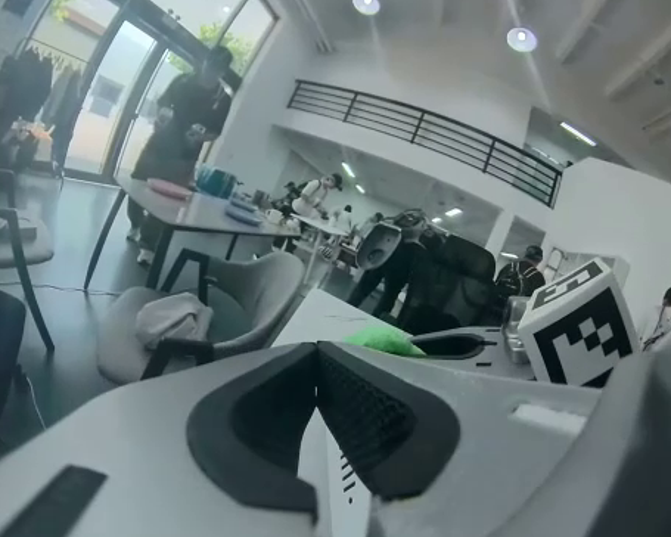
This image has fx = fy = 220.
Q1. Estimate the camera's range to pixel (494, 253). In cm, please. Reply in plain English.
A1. It's roughly 369 cm from the lens.

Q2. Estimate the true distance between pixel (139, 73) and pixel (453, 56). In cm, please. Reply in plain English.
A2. 586 cm

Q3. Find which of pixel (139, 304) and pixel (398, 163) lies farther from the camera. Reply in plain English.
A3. Pixel (398, 163) is the farther one.

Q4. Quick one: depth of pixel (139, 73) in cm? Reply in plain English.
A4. Maybe 169 cm.

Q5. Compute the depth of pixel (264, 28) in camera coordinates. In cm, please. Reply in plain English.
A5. The camera is 280 cm from pixel (264, 28).

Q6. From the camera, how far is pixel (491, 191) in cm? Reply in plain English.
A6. I'd estimate 354 cm.

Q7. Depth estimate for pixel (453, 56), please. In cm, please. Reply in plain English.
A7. The camera is 317 cm from pixel (453, 56).

